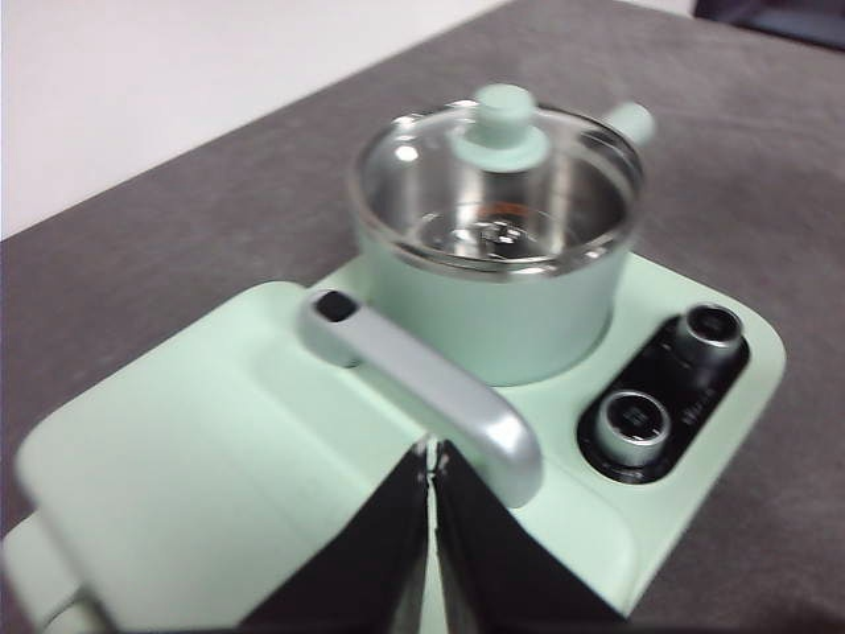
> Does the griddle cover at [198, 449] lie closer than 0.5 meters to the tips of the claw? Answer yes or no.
yes
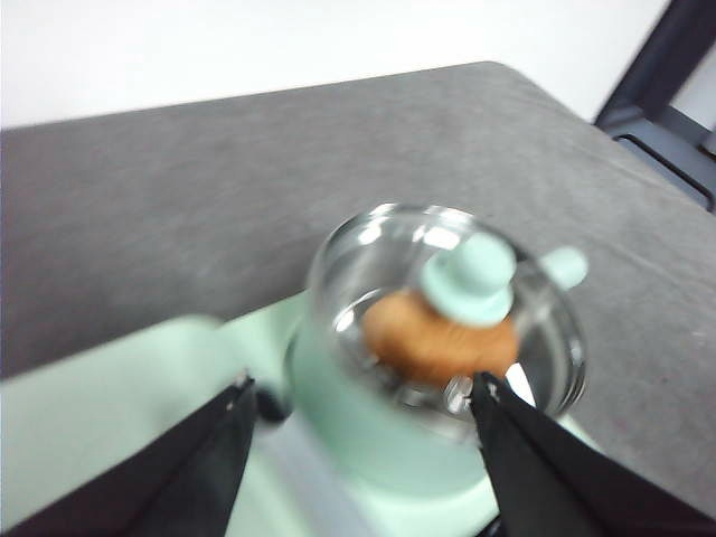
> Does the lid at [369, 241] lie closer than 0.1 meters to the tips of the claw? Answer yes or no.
no
